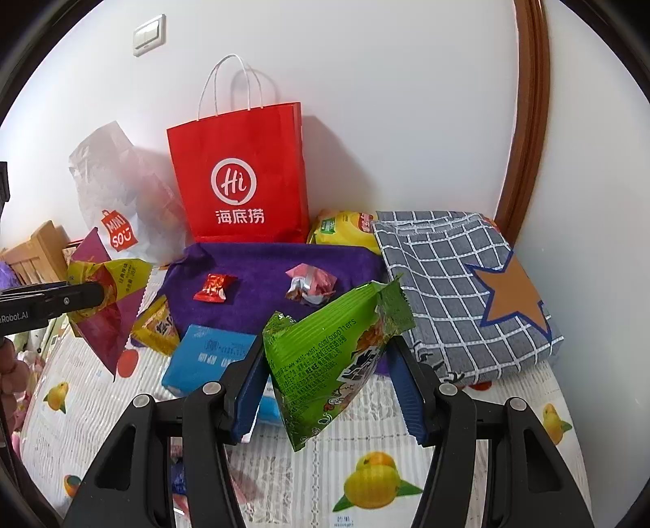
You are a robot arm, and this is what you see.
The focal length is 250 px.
What is the distance between the camera and the green packet seen at column 333, row 358? [inches] Digits only.
Answer:
3.3
I want to know how far the surface at column 507, row 278 is from the camera. [inches] Digits only.
Answer:
13.8
Of the surface at column 375, row 113 and the surface at column 309, row 281, which is a longer way from the camera?
Answer:
surface at column 375, row 113
Estimate the distance from the camera to the surface at column 345, row 222. [inches] Digits only.
Answer:
18.4
How far from the camera would you say the surface at column 172, row 349 is? [inches] Digits only.
Answer:
10.2
